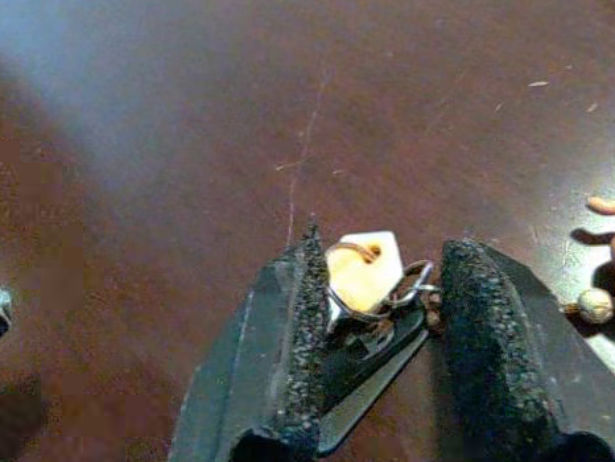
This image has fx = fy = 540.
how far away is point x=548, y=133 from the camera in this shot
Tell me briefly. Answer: The z-distance from the camera to point x=548, y=133 is 13.0 cm.
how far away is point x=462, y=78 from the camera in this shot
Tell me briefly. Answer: The z-distance from the camera to point x=462, y=78 is 14.8 cm.
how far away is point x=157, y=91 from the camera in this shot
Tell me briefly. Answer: The z-distance from the camera to point x=157, y=91 is 18.8 cm.
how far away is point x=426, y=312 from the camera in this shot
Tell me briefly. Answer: The z-distance from the camera to point x=426, y=312 is 11.2 cm.
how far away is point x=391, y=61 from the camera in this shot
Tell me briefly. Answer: The z-distance from the camera to point x=391, y=61 is 16.0 cm.
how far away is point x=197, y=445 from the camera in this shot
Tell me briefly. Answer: The z-distance from the camera to point x=197, y=445 is 6.5 cm.
